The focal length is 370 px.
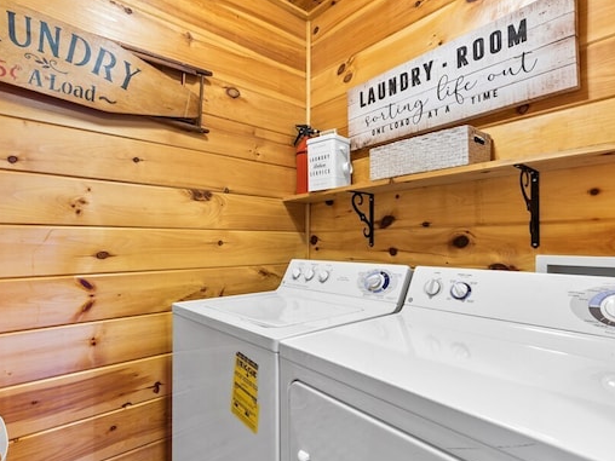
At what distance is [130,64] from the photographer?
4.33 feet

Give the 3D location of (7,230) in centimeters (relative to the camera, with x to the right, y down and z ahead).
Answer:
(-89, 0, 111)

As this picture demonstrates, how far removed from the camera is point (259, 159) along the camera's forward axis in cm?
172

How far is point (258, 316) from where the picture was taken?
1149 millimetres

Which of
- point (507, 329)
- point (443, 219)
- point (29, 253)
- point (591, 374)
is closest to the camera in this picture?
point (591, 374)

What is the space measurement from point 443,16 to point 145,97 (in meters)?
1.14

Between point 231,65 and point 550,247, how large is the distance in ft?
4.71

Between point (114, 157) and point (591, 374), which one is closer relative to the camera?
point (591, 374)

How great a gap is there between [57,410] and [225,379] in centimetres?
61

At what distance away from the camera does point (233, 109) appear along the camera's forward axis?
5.38 ft

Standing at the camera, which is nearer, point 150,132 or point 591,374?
point 591,374

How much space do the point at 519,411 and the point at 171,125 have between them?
1.42 m

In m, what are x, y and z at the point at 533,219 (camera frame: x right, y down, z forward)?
(0.70, -0.03, 1.11)

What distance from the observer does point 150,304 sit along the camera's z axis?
4.47 feet

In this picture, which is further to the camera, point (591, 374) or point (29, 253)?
point (29, 253)

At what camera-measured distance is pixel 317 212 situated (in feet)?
6.14

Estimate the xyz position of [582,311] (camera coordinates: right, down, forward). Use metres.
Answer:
(0.64, 0.19, 0.83)

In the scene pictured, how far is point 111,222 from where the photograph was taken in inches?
50.8

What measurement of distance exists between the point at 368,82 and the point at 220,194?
80cm

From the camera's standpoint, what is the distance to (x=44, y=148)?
118 centimetres

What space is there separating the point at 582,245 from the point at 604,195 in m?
0.15

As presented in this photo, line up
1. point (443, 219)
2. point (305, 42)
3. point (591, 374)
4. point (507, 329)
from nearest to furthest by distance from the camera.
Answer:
1. point (591, 374)
2. point (507, 329)
3. point (443, 219)
4. point (305, 42)

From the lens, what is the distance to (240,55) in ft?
5.52
